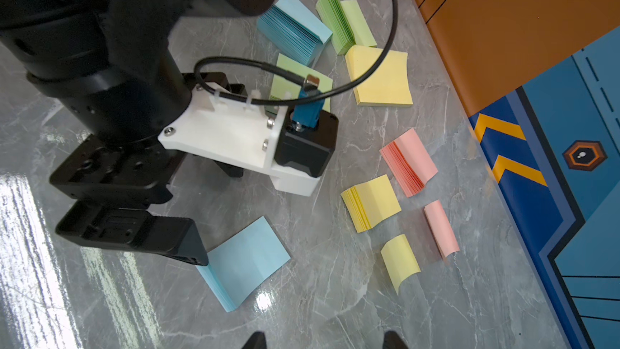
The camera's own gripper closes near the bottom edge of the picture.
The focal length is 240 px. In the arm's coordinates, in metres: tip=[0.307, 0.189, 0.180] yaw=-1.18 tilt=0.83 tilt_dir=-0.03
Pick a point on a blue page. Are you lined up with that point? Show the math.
Blue page: at (250, 257)
Spot straight below the gripper: (258, 304)
Offset right in the image ~ -0.013 m
Offset up in the image ~ 0.043 m
Image right, in the arm's axes = (cos(yaw), sin(yaw)) = (cos(-1.18), sin(-1.18)) = (0.381, -0.925)
Image up, in the arm's axes = (-sin(yaw), cos(yaw)) = (0.925, 0.381)
Move = offset right * image right + offset up * image up = -0.013 * (0.381, -0.925) + 0.043 * (0.925, 0.381) = (0.035, 0.028) m
Goal = tip + move = (0.307, 0.189) + (0.035, 0.028) = (0.342, 0.217) m
Distance to move = sqrt(0.035**2 + 0.028**2) = 0.045 m
Lined up (within 0.02 m)? 0.045 >= 0.02, so no
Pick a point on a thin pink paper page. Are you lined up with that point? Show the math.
Thin pink paper page: at (434, 210)
Spot straight below the gripper: (258, 304)
Offset right in the image ~ 0.245 m
Offset up in the image ~ 0.117 m
Image right, in the arm's axes = (cos(yaw), sin(yaw)) = (cos(-1.18), sin(-1.18)) = (0.381, -0.925)
Image up, in the arm's axes = (-sin(yaw), cos(yaw)) = (0.925, 0.381)
Move = offset right * image right + offset up * image up = 0.245 * (0.381, -0.925) + 0.117 * (0.925, 0.381) = (0.202, -0.182) m
Goal = tip + move = (0.307, 0.189) + (0.202, -0.182) = (0.509, 0.007) m
Distance to move = sqrt(0.202**2 + (-0.182)**2) = 0.272 m
Lined up (within 0.02 m)? 0.272 >= 0.02, so no
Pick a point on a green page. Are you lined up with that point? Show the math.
Green page: at (365, 38)
Spot straight below the gripper: (258, 304)
Offset right in the image ~ 0.129 m
Offset up in the image ~ 0.358 m
Image right, in the arm's axes = (cos(yaw), sin(yaw)) = (cos(-1.18), sin(-1.18)) = (0.381, -0.925)
Image up, in the arm's axes = (-sin(yaw), cos(yaw)) = (0.925, 0.381)
Move = offset right * image right + offset up * image up = 0.129 * (0.381, -0.925) + 0.358 * (0.925, 0.381) = (0.380, 0.017) m
Goal = tip + move = (0.307, 0.189) + (0.380, 0.017) = (0.687, 0.206) m
Distance to move = sqrt(0.380**2 + 0.017**2) = 0.380 m
Lined up (within 0.02 m)? 0.380 >= 0.02, so no
